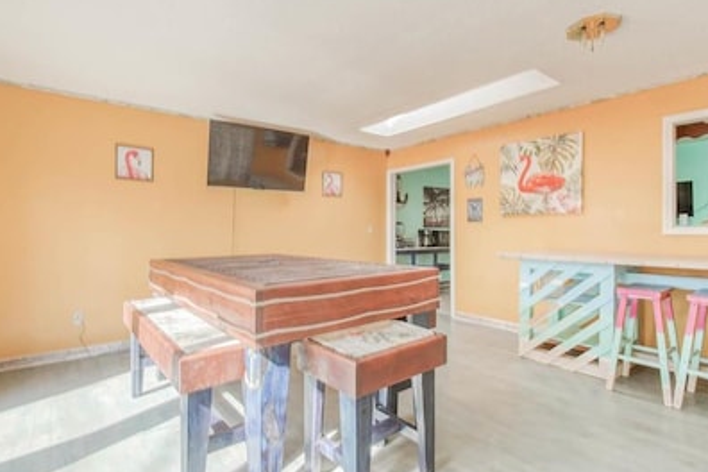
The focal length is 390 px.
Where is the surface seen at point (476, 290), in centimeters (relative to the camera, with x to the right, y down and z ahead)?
(144, 71, 494)

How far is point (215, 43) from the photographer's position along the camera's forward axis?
101 inches

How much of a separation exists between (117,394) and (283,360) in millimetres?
1789

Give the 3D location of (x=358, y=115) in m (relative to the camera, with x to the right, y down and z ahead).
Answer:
(-0.01, -1.21, 4.16)

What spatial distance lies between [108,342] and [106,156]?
68.1 inches

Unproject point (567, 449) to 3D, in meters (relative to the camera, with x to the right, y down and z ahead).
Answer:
(1.08, 1.12, 2.06)

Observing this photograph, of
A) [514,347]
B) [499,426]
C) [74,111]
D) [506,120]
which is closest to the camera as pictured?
[499,426]

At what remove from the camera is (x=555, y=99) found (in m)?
3.96

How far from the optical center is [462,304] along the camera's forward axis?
16.7 feet

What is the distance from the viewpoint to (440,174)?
28.1 ft

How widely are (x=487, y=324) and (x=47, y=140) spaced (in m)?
4.88

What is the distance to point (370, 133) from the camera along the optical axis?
4.95 metres

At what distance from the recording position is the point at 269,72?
3.04 metres

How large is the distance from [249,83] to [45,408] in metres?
2.79

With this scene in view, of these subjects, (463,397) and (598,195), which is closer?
(463,397)

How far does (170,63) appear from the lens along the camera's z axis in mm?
2776

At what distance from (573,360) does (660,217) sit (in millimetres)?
1416

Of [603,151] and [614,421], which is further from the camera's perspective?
[603,151]

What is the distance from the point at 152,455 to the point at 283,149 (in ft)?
11.3

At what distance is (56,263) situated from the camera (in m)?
3.06

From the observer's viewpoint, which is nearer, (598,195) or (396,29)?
(396,29)

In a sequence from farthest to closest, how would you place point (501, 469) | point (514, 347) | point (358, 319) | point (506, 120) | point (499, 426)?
1. point (506, 120)
2. point (514, 347)
3. point (499, 426)
4. point (501, 469)
5. point (358, 319)

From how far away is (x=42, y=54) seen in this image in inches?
99.7
